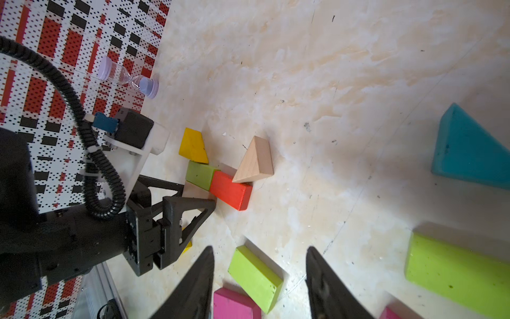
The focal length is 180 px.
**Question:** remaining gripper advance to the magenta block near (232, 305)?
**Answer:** 0.05 m.

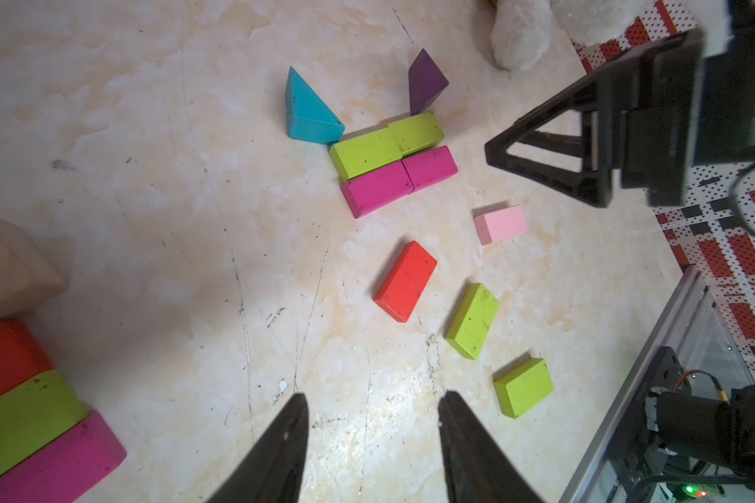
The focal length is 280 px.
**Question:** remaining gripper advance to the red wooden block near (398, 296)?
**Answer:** 0.13 m.

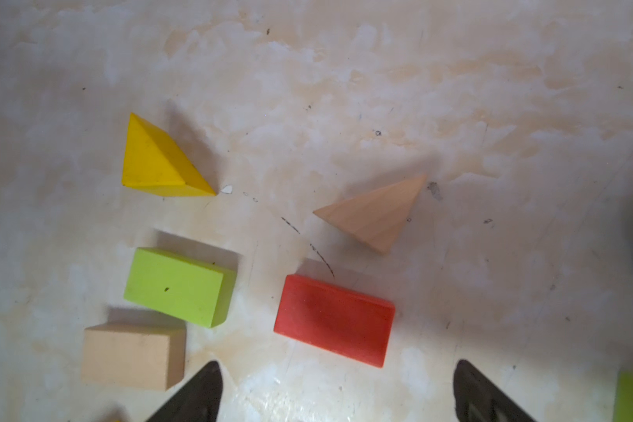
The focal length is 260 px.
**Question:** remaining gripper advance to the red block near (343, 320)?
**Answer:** 0.04 m.

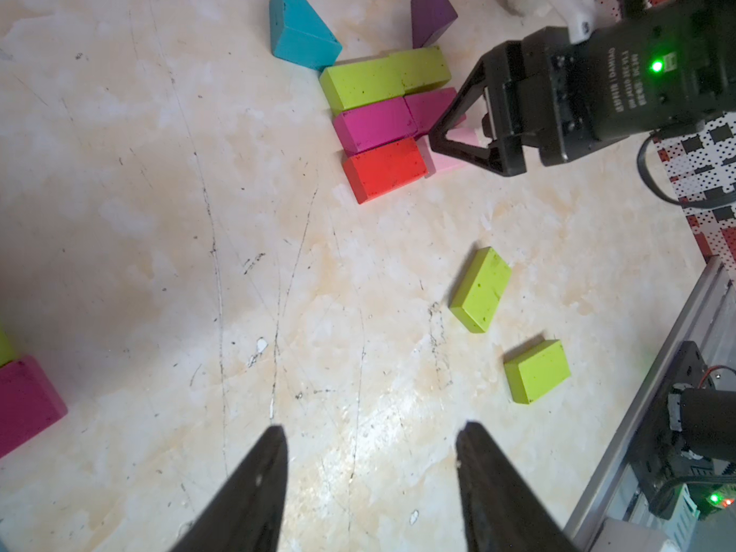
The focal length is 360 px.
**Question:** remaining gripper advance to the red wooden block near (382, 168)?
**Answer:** 0.19 m.

